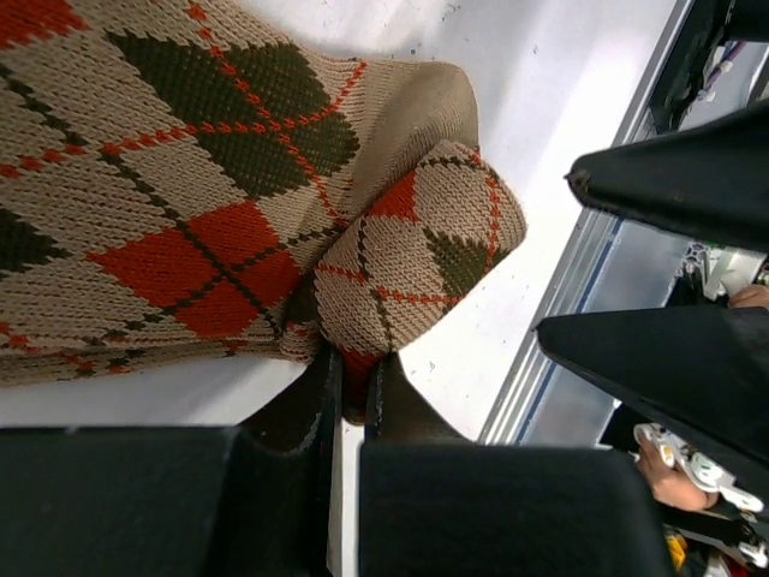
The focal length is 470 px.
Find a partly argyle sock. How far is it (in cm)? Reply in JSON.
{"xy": [222, 189], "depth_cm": 10.2}
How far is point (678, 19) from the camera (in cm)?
30.2
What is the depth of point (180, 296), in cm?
10.3
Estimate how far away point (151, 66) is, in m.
0.08
